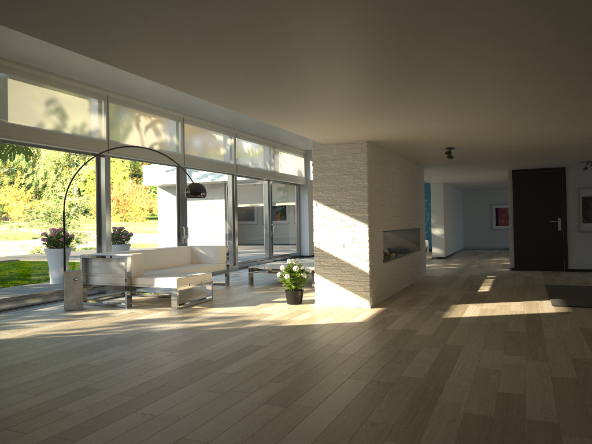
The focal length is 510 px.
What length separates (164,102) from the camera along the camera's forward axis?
8.50 meters

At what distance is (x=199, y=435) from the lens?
8.10ft

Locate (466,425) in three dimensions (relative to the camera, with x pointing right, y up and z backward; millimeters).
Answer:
(839, -1037, -2527)

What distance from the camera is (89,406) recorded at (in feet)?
9.48

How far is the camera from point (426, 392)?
119 inches

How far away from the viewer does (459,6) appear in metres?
2.25

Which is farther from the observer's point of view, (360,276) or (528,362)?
(360,276)

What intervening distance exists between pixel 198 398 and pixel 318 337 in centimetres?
168

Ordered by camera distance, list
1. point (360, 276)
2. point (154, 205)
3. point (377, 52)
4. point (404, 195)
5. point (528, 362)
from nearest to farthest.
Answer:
point (377, 52)
point (528, 362)
point (360, 276)
point (404, 195)
point (154, 205)

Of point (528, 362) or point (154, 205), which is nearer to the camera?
point (528, 362)

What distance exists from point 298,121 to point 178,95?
392cm

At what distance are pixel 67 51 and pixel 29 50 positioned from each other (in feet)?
1.34

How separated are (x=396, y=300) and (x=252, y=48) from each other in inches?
178

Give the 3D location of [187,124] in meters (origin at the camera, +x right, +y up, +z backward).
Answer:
(-2.02, 1.68, -9.51)

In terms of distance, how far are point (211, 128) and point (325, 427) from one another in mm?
8404

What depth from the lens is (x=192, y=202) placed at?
9.73 m

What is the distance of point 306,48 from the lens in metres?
2.77

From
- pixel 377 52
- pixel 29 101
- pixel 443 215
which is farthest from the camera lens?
pixel 443 215

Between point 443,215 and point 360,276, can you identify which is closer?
point 360,276

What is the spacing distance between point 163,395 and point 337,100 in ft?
7.96

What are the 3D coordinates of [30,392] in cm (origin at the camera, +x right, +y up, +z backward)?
(-163, -109, -315)

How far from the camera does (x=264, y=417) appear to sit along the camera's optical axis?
2681 millimetres

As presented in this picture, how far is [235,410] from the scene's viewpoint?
279 centimetres
